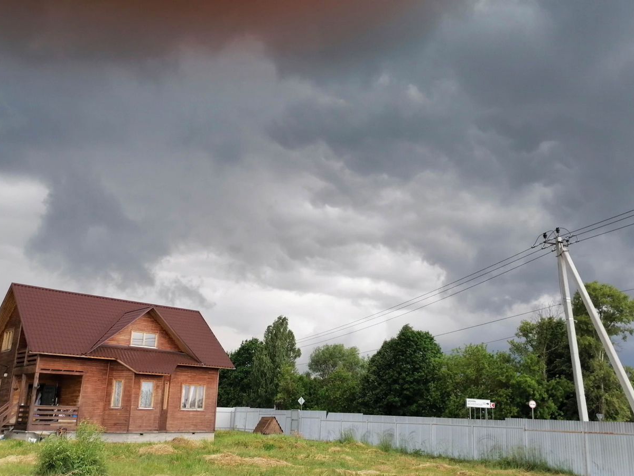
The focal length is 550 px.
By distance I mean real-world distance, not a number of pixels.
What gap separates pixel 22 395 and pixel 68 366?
2.82 metres

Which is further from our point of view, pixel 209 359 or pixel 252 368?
pixel 252 368

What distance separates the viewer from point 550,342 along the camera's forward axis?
157 ft

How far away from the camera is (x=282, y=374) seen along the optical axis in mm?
64119

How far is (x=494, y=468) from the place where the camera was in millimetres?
23556

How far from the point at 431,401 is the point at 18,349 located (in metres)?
31.3

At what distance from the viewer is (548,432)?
23121 mm

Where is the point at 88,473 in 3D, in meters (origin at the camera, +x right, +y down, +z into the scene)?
(-6.02, 6.20, 14.70)

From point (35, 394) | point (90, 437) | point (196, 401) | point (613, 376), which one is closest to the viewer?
point (90, 437)

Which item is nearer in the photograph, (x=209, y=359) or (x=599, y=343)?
(x=209, y=359)

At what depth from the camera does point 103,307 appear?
36.1 meters

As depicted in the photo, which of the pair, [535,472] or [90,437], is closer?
[90,437]

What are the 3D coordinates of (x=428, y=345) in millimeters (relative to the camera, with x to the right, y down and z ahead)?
(10267, 9834, 50835)

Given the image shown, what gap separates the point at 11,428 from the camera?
29.5m

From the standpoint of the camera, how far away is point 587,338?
4772cm

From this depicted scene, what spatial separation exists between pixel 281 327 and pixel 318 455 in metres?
47.6

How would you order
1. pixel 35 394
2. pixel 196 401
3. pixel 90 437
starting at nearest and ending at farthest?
pixel 90 437 < pixel 35 394 < pixel 196 401

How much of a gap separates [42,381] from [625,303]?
46159 mm

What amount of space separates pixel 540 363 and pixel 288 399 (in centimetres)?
2974

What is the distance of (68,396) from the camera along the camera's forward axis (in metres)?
31.5

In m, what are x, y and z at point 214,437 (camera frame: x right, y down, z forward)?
(-6.50, 12.66, 35.40)

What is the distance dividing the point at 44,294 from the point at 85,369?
6.06 metres

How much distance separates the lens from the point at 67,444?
591 inches
